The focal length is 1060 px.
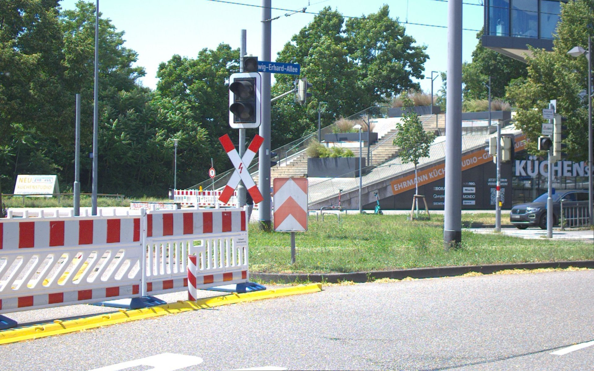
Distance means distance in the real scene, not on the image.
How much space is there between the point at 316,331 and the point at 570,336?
2.61 meters

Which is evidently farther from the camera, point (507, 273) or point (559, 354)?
point (507, 273)

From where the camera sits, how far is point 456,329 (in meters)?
11.0

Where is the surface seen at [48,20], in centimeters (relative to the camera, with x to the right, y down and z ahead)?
(-1019, -662, 4379)

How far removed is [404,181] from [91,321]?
174 feet

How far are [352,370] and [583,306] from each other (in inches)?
221

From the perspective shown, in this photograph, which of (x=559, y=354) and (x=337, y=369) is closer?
(x=337, y=369)

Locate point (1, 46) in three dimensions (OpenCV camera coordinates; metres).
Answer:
(-12.30, -5.62, 44.36)

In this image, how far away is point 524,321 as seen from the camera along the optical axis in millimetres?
11720

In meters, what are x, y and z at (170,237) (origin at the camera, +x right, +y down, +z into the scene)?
(-1.39, 0.61, 11.76)

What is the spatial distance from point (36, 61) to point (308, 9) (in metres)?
17.9

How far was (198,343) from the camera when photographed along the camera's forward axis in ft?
31.1

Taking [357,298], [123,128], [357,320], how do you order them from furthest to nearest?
[123,128]
[357,298]
[357,320]

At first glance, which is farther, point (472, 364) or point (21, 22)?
point (21, 22)

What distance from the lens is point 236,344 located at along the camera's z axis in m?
9.53

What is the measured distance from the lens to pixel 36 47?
4326 cm

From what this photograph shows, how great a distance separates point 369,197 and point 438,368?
5225 centimetres

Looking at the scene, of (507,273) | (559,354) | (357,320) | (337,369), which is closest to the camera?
(337,369)

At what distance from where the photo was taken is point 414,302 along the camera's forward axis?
1292 centimetres

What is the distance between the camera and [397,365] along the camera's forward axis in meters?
8.72

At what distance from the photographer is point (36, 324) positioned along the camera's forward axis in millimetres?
10187

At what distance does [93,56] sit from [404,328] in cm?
3962

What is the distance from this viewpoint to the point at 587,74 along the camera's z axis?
48.7 m
